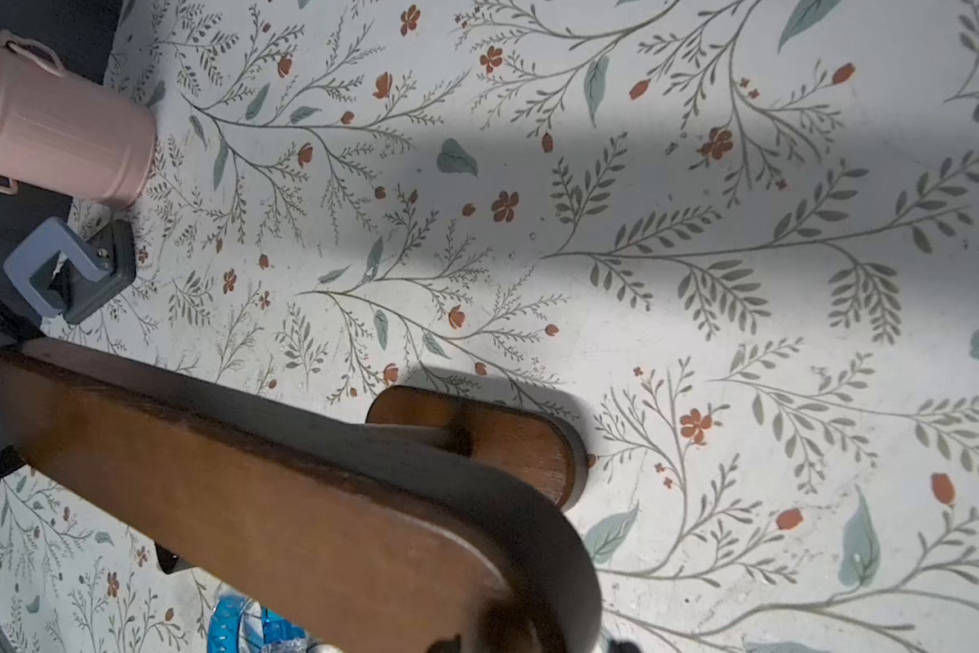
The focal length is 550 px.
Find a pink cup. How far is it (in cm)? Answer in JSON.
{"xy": [50, 131], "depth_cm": 40.9}
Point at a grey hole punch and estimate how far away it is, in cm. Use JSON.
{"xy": [94, 274], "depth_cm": 44.3}
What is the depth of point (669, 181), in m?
0.25
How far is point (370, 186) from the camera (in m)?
0.34
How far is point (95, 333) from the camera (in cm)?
48.0
